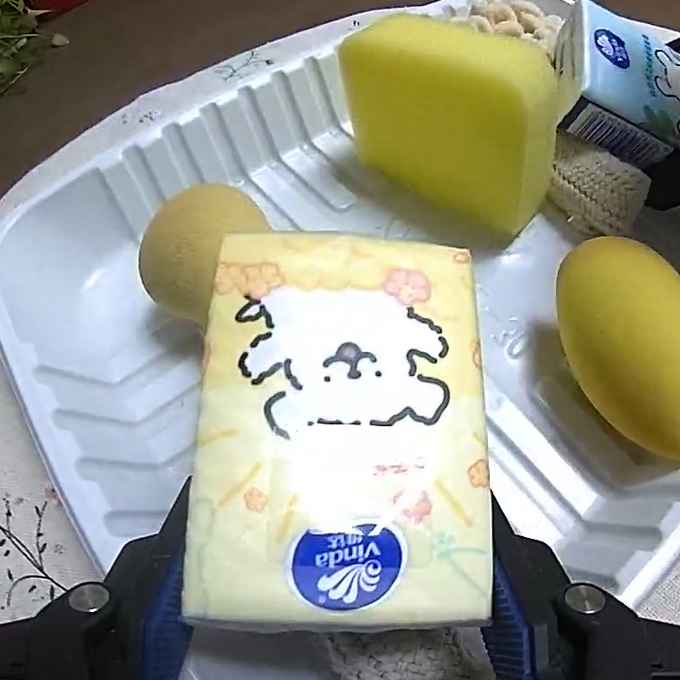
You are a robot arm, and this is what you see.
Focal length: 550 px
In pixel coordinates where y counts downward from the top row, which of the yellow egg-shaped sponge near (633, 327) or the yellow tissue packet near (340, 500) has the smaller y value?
the yellow egg-shaped sponge
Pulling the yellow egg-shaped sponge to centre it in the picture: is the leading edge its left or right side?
left
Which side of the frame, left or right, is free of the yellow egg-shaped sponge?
left
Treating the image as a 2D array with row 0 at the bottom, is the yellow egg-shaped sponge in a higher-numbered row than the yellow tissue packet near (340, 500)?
yes
